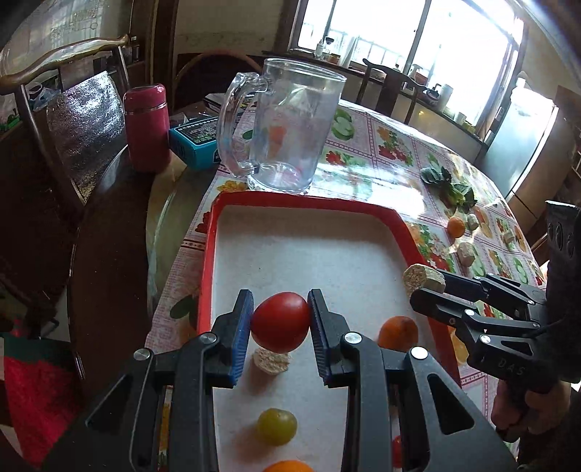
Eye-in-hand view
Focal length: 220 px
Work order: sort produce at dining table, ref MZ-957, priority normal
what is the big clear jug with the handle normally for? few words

Holding and pouring drinks

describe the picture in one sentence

A black two-fingered gripper works over a red-rimmed container with a pale inside, on a table with a patterned cloth near a bright window.

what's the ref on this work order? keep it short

MZ-957

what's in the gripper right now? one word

Tomato

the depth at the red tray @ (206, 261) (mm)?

~155 mm

